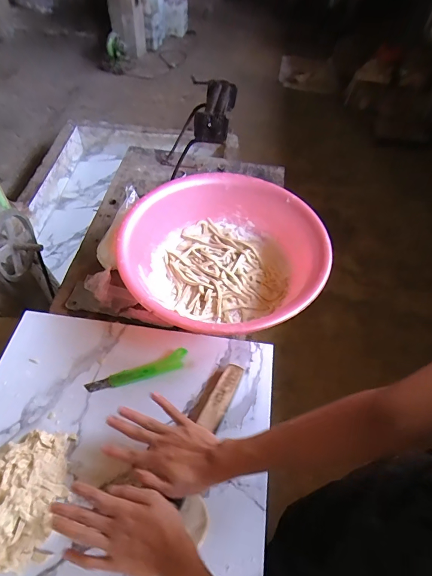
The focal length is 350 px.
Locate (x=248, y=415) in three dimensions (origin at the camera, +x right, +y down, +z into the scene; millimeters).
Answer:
(56, 222, 611)

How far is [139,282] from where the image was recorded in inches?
25.53

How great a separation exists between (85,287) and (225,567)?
0.545 meters

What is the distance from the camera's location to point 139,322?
700 millimetres

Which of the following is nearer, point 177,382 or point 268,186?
point 177,382

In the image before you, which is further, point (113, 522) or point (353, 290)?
point (353, 290)

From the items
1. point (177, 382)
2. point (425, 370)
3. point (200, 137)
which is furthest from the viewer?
point (200, 137)

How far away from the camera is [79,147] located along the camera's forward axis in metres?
2.359

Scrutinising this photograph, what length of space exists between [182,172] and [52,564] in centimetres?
92.4

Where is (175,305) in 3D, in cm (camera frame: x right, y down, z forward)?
(-8.7, 3.6, 73.9)

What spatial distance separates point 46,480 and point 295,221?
2.255 feet

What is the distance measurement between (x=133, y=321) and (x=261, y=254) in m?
0.344

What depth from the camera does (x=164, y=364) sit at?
0.641 meters

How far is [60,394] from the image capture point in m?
0.612

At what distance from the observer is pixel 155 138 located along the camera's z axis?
237.8cm

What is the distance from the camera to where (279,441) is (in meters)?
0.460

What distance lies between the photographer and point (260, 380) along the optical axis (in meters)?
0.647

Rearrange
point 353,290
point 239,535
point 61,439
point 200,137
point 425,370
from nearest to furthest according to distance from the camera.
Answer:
point 425,370
point 239,535
point 61,439
point 200,137
point 353,290

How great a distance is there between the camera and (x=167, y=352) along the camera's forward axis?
663 mm

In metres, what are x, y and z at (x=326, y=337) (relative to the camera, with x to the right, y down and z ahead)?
(0.526, 0.238, 1.668)

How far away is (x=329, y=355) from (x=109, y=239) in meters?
1.215

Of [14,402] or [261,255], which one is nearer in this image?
[14,402]

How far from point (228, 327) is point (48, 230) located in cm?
172.5
